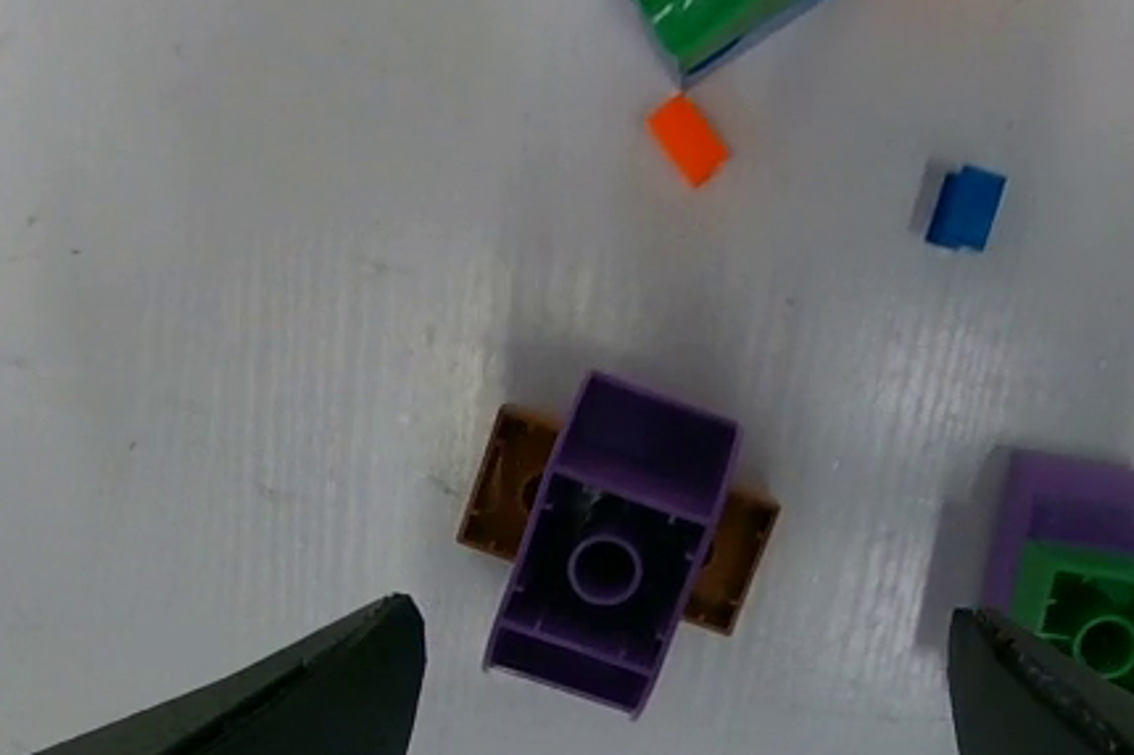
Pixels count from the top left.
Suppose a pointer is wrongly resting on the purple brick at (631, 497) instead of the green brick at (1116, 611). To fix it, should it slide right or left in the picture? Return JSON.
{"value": "right"}
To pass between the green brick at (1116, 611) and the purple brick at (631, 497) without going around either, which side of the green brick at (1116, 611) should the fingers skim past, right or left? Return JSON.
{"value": "left"}
